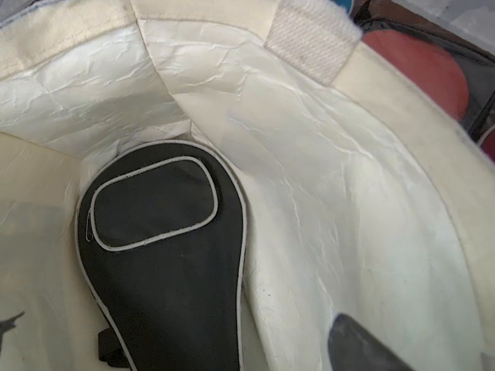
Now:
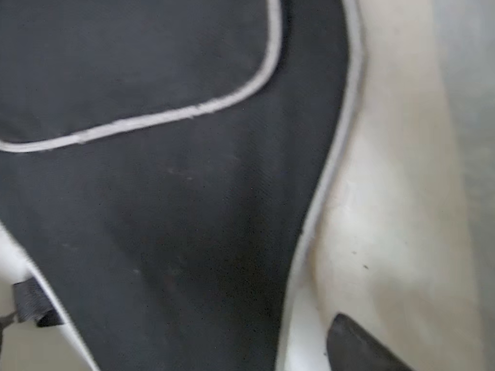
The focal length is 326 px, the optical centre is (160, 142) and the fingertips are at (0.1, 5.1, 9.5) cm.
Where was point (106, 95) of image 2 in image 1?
[153, 225]
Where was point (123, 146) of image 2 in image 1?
[160, 246]
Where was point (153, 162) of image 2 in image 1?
[173, 252]
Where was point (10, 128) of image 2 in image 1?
[112, 241]
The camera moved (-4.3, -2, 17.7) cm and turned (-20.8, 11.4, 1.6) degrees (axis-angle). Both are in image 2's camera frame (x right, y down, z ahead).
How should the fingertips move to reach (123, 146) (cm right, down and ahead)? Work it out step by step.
Same point in image 1: (160, 246)
Lens distortion: small, but non-square pixels can throw off triangulation
Depth ≈ 15.4 cm
Right of the camera = (x - centre x) · depth / focal length = (123 - 160) · 15.4 / 326 = -1.7 cm
Down from the camera = (y - centre y) · depth / focal length = (146 - 142) · 15.4 / 326 = 0.2 cm
Offset = (right, down, depth) - fingertips = (-1.7, 0.2, 15.4) - (0.1, 5.1, 9.5) = (-1.8, -4.9, 5.9) cm
Would closing now pinch that exact spot? no
